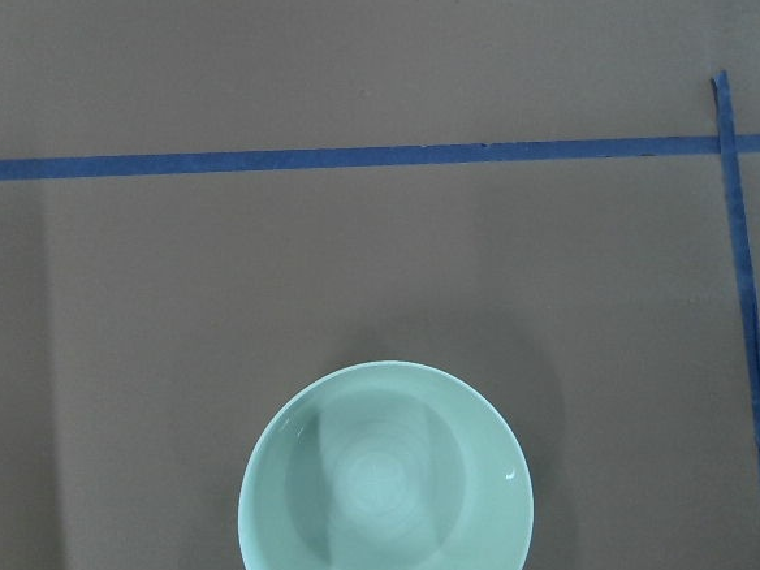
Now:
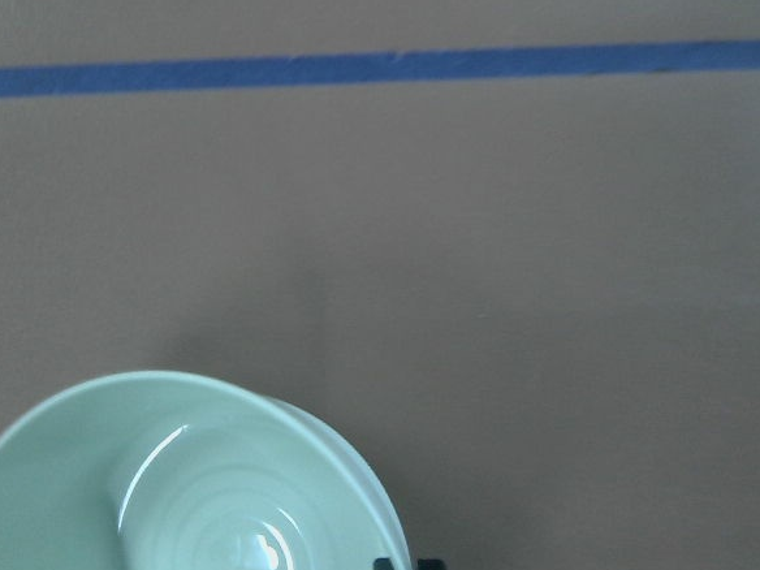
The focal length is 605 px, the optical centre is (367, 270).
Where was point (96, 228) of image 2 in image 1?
[303, 255]
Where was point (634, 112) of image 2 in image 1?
[630, 181]
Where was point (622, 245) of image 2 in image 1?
[625, 263]
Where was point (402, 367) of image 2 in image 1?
[496, 340]
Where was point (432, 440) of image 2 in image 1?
[515, 385]
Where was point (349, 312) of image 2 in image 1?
[462, 307]
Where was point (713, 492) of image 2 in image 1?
[682, 413]
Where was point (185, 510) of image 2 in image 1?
[364, 433]
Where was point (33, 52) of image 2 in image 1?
[257, 141]
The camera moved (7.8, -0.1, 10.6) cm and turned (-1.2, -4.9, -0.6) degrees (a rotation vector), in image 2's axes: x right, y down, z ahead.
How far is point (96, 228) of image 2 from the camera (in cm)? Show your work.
Match in image 1: (303, 255)
Lens distortion: small
Corrected for the turn = (303, 255) rotated by (1.2, 4.9, 0.6) degrees = (355, 242)
Disparity in x = 355 − 96 = 259 px
Pixels from centre = 355 − 367 = -12 px
Depth = (focal length × move right − pixels from centre × move ahead) / disparity = (605 × 7.8 − (-12) × 10.6) / 259 = (4719 − (-127.2)) / 259 = 4846.2 / 259 = 18.7 cm
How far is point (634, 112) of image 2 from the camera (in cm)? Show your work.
Match in image 1: (630, 181)
Lens distortion: small
Corrected for the turn = (630, 181) rotated by (1.2, 4.9, 0.6) degrees = (696, 167)
Disparity in x = 696 − 634 = 62 px
Pixels from centre = 696 − 367 = 329 px
Depth = (focal length × move right − pixels from centre × move ahead) / disparity = (605 × 7.8 − 329 × 10.6) / 62 = (4719 − 3487.4) / 62 = 1231.6 / 62 = 19.9 cm
